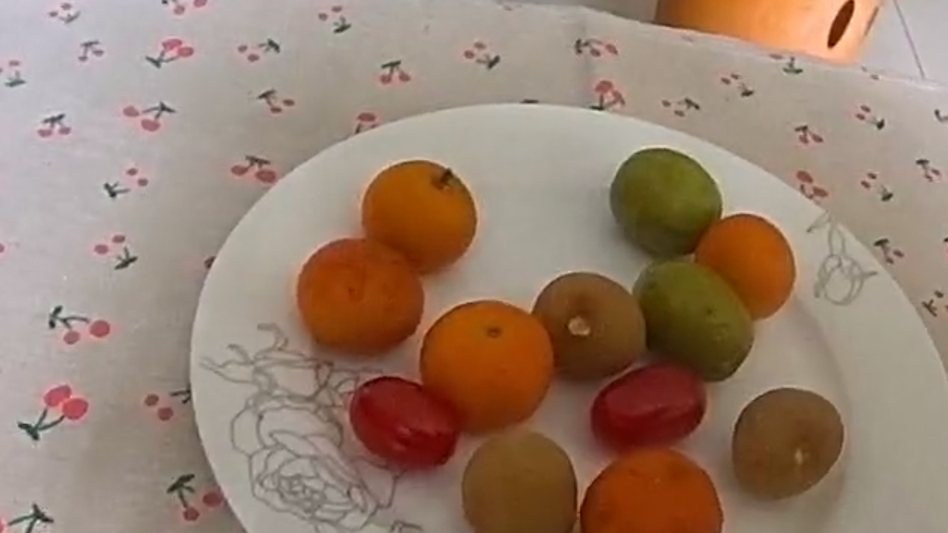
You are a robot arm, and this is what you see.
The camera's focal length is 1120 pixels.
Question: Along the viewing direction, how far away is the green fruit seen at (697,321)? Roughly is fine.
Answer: Approx. 0.28 m

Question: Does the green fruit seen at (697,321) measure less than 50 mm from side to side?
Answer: Yes

